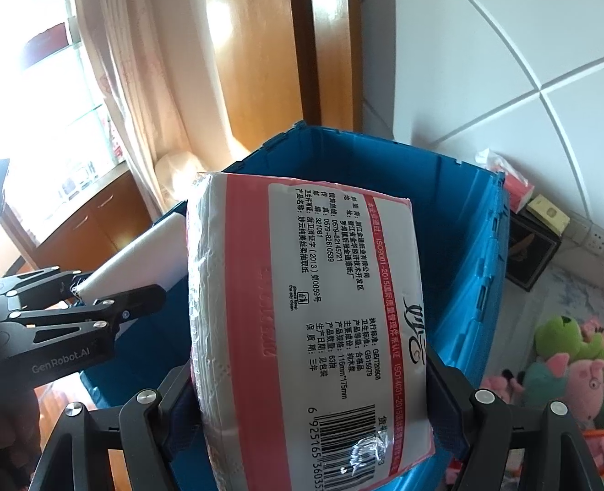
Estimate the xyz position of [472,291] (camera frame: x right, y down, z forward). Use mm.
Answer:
(176, 47, 250)

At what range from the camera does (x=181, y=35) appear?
0.91m

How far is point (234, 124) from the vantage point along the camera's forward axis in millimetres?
864

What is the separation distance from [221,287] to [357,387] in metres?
0.05

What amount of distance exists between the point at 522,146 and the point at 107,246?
5.487 ft

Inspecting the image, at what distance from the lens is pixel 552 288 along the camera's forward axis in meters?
0.51

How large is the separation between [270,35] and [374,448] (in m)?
0.77

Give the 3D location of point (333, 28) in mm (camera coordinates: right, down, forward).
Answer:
(63, -500, 500)

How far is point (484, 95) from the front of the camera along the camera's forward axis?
19.03 inches

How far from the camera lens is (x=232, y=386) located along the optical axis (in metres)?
0.07

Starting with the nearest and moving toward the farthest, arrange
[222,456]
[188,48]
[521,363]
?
1. [222,456]
2. [521,363]
3. [188,48]

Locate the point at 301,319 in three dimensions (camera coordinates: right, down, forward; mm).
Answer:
(0, 22, 81)

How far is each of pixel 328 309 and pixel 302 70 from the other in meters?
0.68

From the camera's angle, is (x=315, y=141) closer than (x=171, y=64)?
Yes

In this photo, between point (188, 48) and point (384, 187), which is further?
point (188, 48)

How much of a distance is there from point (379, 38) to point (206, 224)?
732 mm

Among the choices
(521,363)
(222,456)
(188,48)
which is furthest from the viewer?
(188,48)

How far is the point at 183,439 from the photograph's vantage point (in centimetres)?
6.7

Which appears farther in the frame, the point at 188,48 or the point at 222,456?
the point at 188,48

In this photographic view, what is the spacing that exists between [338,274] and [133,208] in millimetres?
1455

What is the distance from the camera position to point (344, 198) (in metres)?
0.10

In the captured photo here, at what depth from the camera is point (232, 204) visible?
0.280ft

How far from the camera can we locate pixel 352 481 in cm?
7.1
